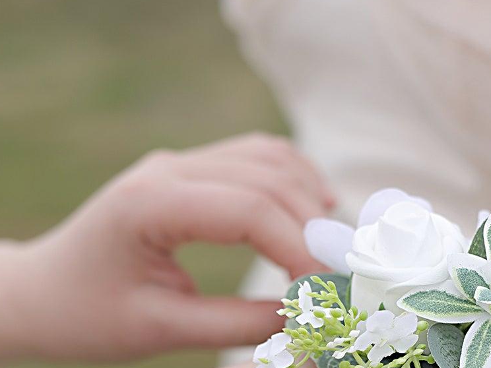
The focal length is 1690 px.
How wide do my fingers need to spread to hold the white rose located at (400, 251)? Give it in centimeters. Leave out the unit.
3.9

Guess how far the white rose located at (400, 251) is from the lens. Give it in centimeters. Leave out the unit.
58.3

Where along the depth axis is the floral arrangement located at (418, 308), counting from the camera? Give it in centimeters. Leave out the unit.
56.9

